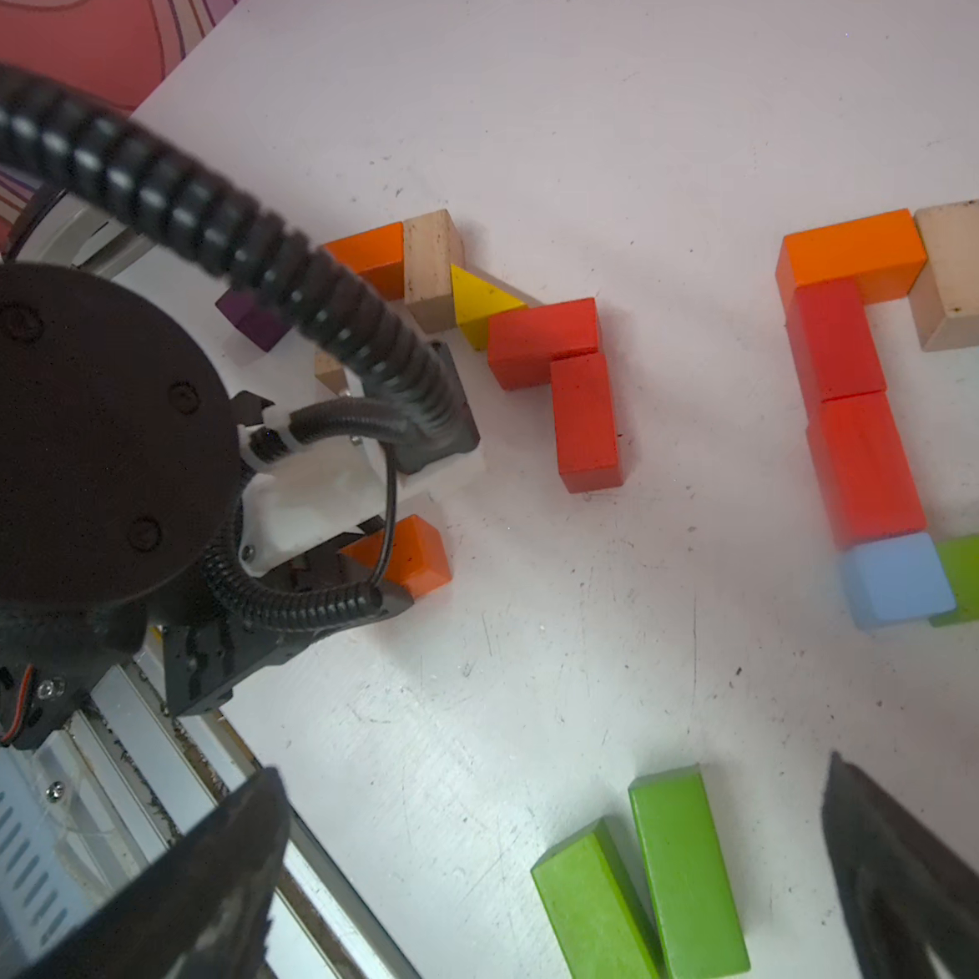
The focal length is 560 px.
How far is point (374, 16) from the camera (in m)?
0.471
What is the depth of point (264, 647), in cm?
19.1
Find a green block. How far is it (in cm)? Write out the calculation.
Location: (689, 886)
Edges: (649, 886), (724, 868)
Apparent span = √((724 - 649)² + (886 - 868)²) = 77 px
Actual span ≈ 3.0 cm
Depth = focal length · actual span / apparent span = 560 · 3.0 / 77 = 21.8 cm
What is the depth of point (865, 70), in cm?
35.7
